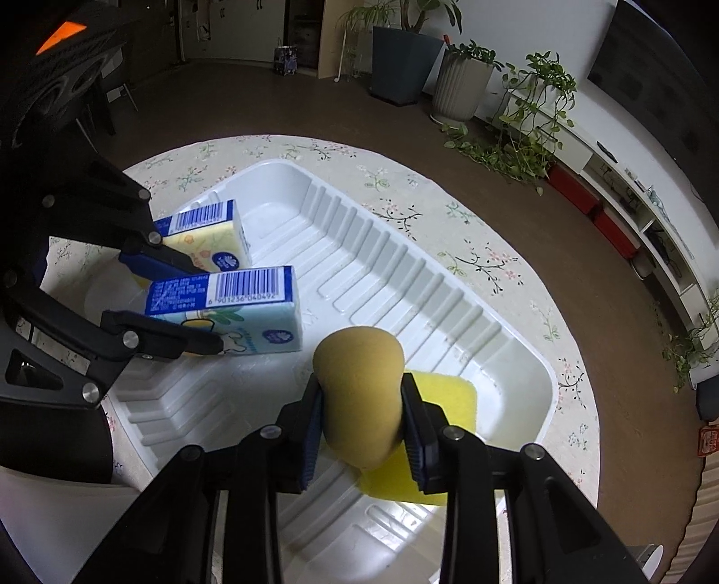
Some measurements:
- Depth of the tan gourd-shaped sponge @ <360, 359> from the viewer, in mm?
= 99
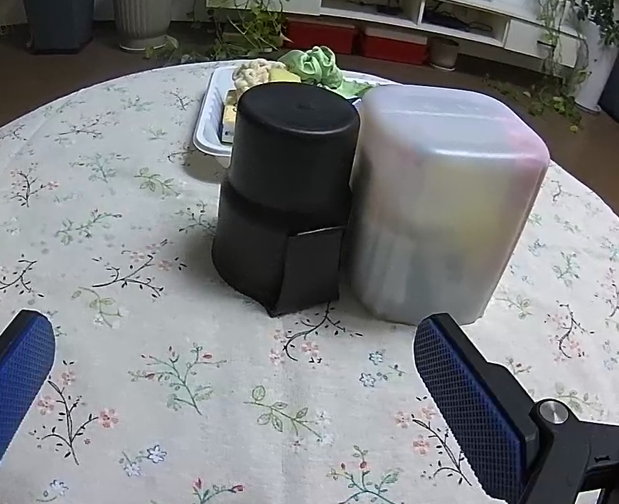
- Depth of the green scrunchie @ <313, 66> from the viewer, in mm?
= 407
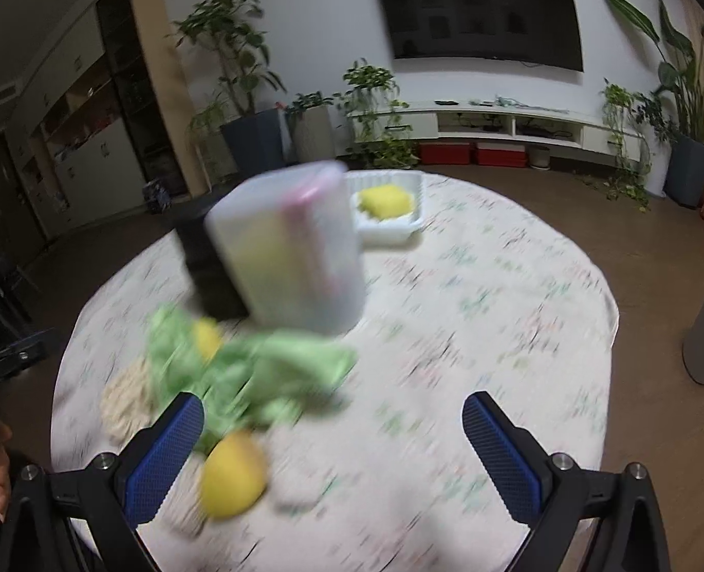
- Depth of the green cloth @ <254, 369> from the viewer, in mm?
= 175
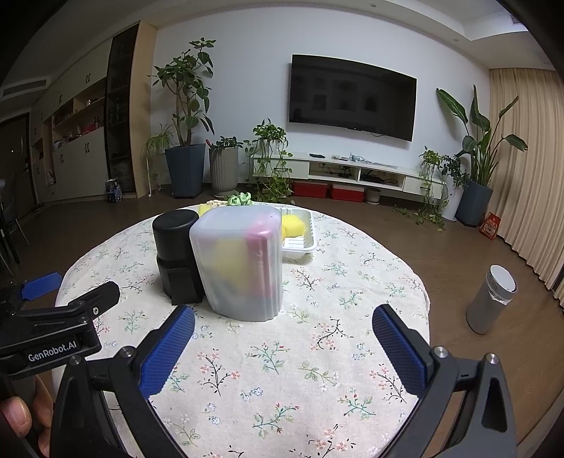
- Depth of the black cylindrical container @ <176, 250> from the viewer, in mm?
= 256
